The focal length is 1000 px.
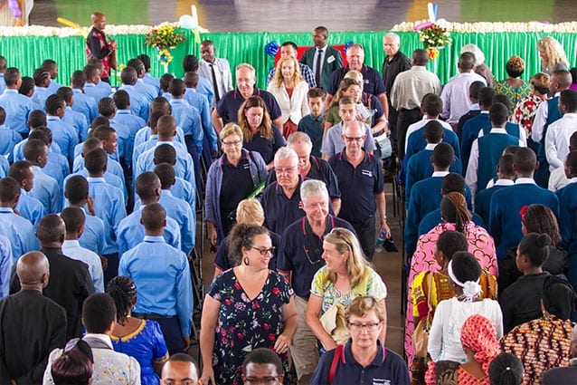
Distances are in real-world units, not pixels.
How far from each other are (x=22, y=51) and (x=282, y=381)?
12268 mm

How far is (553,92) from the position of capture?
1087 centimetres

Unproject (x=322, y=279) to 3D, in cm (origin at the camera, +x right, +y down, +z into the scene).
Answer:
(22, 57, 655)

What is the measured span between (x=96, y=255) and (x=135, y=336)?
4.52ft

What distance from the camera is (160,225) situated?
723cm

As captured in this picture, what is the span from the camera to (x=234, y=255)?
21.7 ft

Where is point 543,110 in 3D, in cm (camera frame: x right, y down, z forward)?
(271, -87, 1059)

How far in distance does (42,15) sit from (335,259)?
796 inches

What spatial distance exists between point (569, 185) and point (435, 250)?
2.11 metres

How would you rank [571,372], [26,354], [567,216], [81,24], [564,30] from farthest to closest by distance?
[81,24]
[564,30]
[567,216]
[26,354]
[571,372]

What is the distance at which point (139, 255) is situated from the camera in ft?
23.4

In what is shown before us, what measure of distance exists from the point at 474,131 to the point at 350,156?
2.08 m

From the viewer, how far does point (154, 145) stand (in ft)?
32.8

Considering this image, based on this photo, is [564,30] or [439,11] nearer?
[564,30]

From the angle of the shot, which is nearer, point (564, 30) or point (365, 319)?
point (365, 319)

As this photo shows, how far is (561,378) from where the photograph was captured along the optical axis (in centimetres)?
521

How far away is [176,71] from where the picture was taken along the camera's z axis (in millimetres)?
16516

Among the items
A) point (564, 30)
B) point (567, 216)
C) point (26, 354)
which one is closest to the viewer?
point (26, 354)

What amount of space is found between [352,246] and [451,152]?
7.54ft

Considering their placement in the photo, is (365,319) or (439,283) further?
(439,283)

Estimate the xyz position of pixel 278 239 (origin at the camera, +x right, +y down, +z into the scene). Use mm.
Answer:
(-79, 358, 7609)

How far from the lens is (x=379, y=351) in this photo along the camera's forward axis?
5.55 meters

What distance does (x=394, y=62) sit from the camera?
13.9 metres
